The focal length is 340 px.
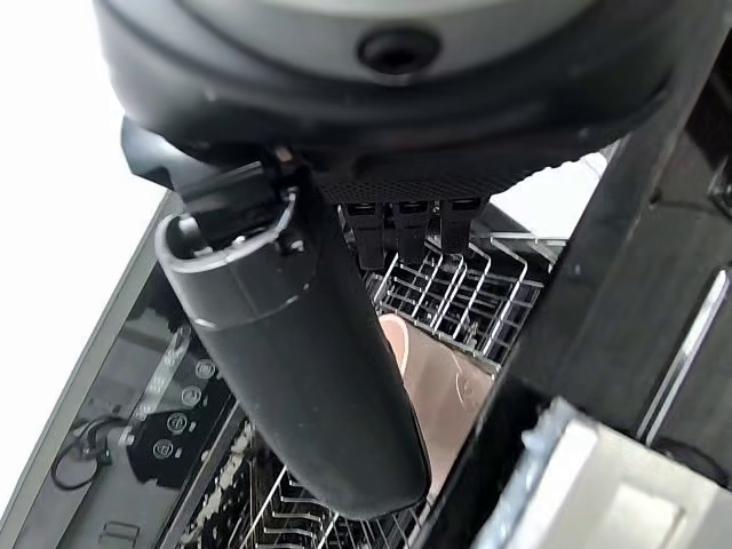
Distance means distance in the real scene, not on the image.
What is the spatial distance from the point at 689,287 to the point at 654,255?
0.077 feet

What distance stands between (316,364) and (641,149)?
102 mm

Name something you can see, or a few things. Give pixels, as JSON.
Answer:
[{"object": "pink mug", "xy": [440, 373]}]

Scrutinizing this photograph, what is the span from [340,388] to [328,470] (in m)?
0.024

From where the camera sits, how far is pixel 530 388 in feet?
0.309

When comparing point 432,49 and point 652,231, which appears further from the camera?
point 652,231

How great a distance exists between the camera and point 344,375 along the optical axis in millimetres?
68

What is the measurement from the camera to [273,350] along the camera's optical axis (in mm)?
62

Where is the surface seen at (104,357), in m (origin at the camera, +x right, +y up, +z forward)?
(-0.188, -0.051, 0.249)

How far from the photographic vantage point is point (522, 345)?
97mm

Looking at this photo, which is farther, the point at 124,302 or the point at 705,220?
the point at 124,302

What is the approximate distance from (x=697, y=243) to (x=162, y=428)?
0.350 meters

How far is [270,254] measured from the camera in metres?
0.055

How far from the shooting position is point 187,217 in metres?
0.060

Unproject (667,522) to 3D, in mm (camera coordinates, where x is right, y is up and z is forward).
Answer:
(83, -65, 93)

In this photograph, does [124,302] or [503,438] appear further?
[124,302]

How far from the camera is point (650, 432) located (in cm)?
10.7

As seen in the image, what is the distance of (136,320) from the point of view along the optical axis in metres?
0.258
